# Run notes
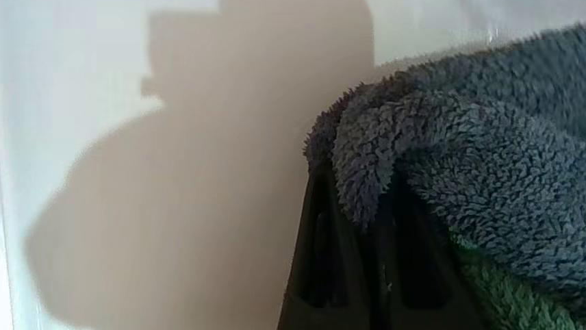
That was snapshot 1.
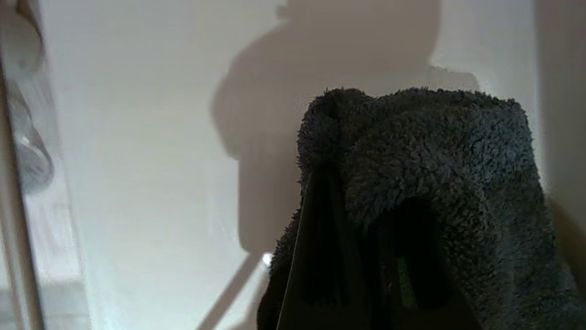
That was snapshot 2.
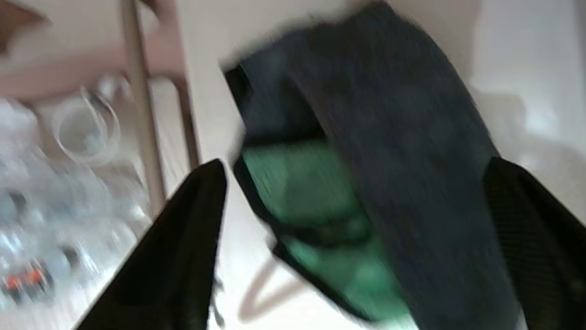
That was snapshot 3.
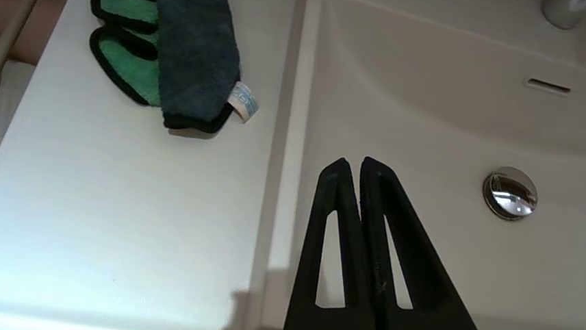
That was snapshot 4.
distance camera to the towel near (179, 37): 0.41 m
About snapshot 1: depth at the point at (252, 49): 0.15 m
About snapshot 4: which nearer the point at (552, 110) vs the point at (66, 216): The point at (66, 216)
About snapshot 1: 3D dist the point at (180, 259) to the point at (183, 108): 0.05 m
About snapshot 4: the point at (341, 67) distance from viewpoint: 0.51 m
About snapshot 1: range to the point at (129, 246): 0.13 m
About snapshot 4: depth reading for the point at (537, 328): 0.42 m
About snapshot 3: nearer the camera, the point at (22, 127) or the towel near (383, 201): The towel near (383, 201)
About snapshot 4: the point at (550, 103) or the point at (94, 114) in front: The point at (94, 114)
